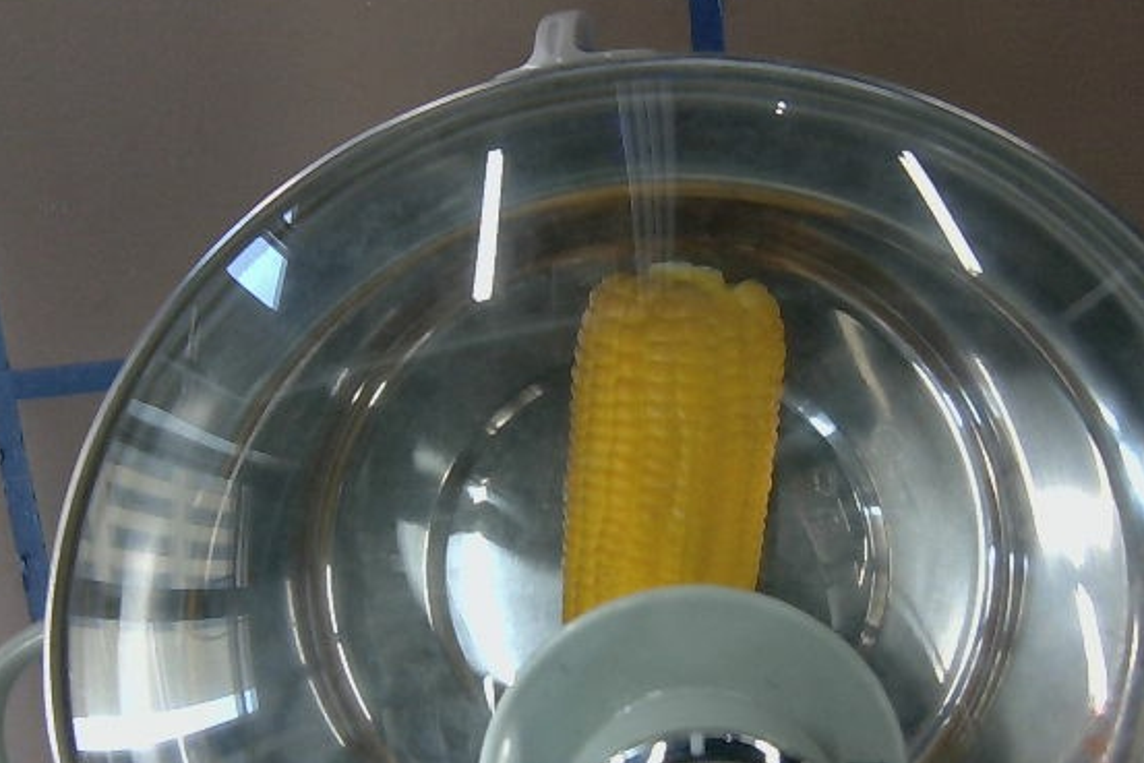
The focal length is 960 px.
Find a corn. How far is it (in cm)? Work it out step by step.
Position in the image: (681, 350)
Edges: (568, 438), (773, 452)
Apparent span = √((773 − 568)² + (452 − 438)²) = 205 px
Actual span ≈ 4.9 cm
Distance = focal length × actual span ÷ apparent span = 960 × 4.9 ÷ 205 = 22.9 cm
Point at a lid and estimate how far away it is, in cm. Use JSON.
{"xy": [1025, 501], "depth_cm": 24.0}
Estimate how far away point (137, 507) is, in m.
0.185
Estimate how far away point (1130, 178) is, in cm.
30.0
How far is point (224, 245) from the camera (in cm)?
17.0
